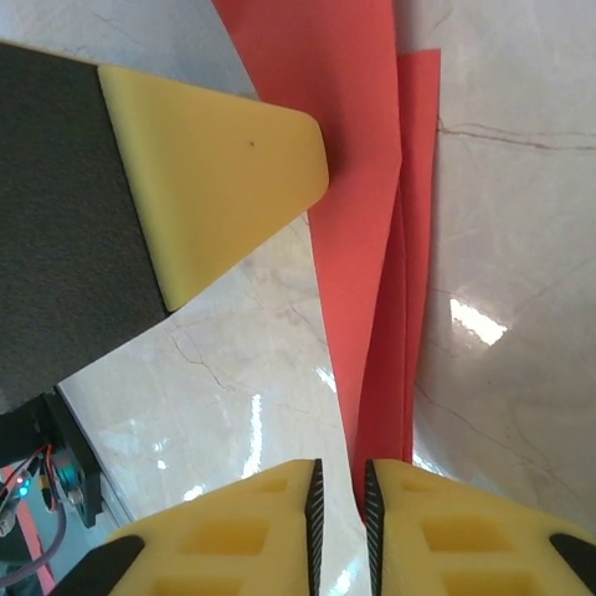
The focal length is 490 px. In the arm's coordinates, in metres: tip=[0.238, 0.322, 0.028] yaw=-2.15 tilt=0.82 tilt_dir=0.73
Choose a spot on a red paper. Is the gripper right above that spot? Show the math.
Red paper: at (366, 248)
Where the gripper would land: (379, 460)
Error right in the image: about -0.005 m
Error up in the image: about 0.043 m
Image right, in the arm's axes = (cos(yaw), sin(yaw)) = (cos(-2.15), sin(-2.15)) = (-0.547, -0.837)
Image up, in the arm's axes = (-sin(yaw), cos(yaw)) = (0.837, -0.547)
Move = error right * image right + error up * image up = -0.005 * (-0.547, -0.837) + 0.043 * (0.837, -0.547) = (0.039, -0.019) m
New position = tip + move = (0.238, 0.322) + (0.039, -0.019) = (0.277, 0.303) m
Length of the move = sqrt(0.039^2 + (-0.019)^2) = 0.043 m
Lined up (within 0.02 m)? 0.043 >= 0.02, so no
